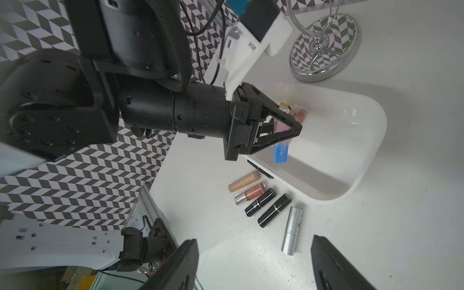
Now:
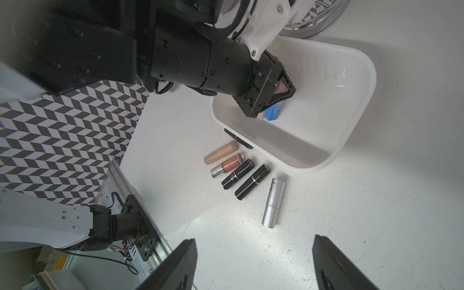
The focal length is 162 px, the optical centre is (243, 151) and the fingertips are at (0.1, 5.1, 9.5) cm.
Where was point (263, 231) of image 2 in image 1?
[286, 260]
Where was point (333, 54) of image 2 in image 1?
[340, 96]
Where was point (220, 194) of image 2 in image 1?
[242, 221]
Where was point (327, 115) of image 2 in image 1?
[343, 149]
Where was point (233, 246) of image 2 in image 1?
[256, 275]
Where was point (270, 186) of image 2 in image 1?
[288, 214]
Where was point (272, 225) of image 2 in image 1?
[291, 252]
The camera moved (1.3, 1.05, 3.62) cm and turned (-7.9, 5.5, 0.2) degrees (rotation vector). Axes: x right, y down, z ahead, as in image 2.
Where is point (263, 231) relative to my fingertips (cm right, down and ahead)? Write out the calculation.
Match in image 1: (286, 260)
Lens distortion: small
Corrected for the turn = (286, 260) rotated by (7.9, -5.5, -0.2) degrees = (267, 228)
Shift in x = 267 − 263 = 4 px, too small to triangulate
Depth ≈ 28.5 cm
Right of the camera ≈ 3.4 cm
Down from the camera ≈ 13.2 cm
Offset = (right, down, depth) − fingertips = (3.4, 13.2, 28.5) − (0.1, 5.1, 9.5) = (3.3, 8.1, 19.0) cm
Between the fingers? no
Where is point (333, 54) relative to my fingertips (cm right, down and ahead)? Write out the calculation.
Match in image 1: (340, 96)
Lens distortion: small, but non-square pixels can throw off triangulation
Depth ≈ 22.4 cm
Right of the camera ≈ 12.4 cm
Down from the camera ≈ -12.5 cm
Offset = (right, down, depth) − fingertips = (12.4, -12.5, 22.4) − (0.1, 5.1, 9.5) = (12.3, -17.6, 12.9) cm
Between the fingers? no
